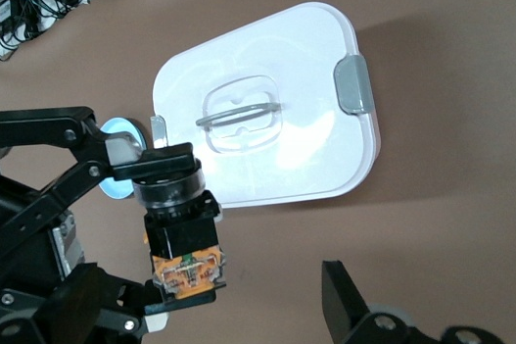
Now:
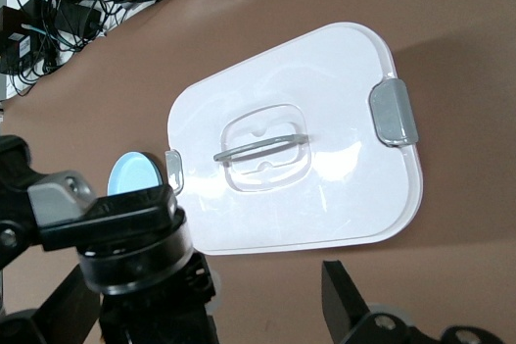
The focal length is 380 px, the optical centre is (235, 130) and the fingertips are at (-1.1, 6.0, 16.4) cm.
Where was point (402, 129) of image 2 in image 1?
[360, 100]
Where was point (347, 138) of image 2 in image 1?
[314, 107]
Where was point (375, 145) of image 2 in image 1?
[337, 113]
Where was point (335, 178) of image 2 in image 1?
[302, 142]
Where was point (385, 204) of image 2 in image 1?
[343, 164]
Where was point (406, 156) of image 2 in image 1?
[363, 123]
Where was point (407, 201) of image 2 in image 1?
[362, 161]
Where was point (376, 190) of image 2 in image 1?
[336, 152]
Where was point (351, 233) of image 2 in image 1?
[314, 189]
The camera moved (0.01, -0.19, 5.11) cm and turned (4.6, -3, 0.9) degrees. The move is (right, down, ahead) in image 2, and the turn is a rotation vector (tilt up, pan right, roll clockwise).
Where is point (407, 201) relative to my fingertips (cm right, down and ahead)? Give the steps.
In image 1: (362, 161)
Lens distortion: small, but there's too little parallax to triangulate reliably
Estimated depth: about 35.3 cm
Right of the camera = (x - centre x) * depth / focal length = (407 - 235) * 35.3 / 380 = 16.0 cm
Down from the camera = (y - centre y) * depth / focal length = (201 - 130) * 35.3 / 380 = 6.6 cm
Offset = (right, down, depth) - fingertips = (16.0, 6.6, 35.3) - (-1.1, 6.0, 16.4) = (17.1, 0.6, 18.9) cm
Would the fingertips close on that exact spot? no
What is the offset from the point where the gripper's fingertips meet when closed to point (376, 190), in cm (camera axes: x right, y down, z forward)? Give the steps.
In image 1: (336, 152)
Lens distortion: small
With the camera's turn undone = (336, 152) rotated by (-4.6, 3, -0.9) degrees = (359, 182)
Disparity in x = 359 - 376 = -17 px
Pixels from centre = 359 - 235 = 124 px
Depth = (focal length * move right - pixels from centre * move ahead) / disparity = (380 * 0.01 - 124 * 5.11) / (-17) = (3.8 - 633.64) / (-17) = -629.84 / (-17) = 37.0 cm
Right of the camera = (x - centre x) * depth / focal length = (376 - 235) * 37.0 / 380 = 13.7 cm
Down from the camera = (y - centre y) * depth / focal length = (190 - 130) * 37.0 / 380 = 5.8 cm
Offset = (right, down, depth) - fingertips = (13.7, 5.8, 37.0) - (-1.1, 6.0, 16.4) = (14.8, -0.2, 20.6) cm
Would the fingertips close on that exact spot? no
